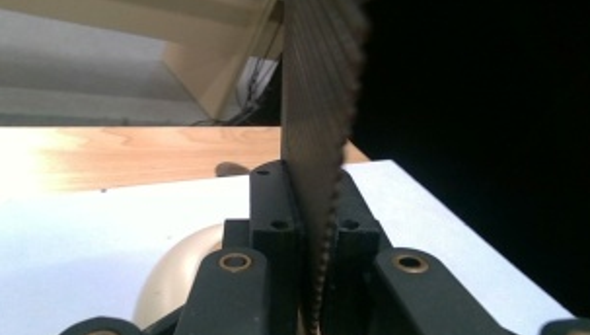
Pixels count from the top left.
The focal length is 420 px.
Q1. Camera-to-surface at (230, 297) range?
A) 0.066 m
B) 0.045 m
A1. A

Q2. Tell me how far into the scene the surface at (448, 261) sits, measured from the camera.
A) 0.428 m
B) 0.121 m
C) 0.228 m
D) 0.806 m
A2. A

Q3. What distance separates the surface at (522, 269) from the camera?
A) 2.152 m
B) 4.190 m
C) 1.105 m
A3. C

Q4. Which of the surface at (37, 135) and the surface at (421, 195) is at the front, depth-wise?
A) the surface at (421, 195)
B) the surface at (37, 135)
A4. B

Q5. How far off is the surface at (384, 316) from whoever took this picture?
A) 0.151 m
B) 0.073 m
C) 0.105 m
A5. B

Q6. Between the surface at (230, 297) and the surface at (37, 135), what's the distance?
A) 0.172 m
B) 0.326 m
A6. B

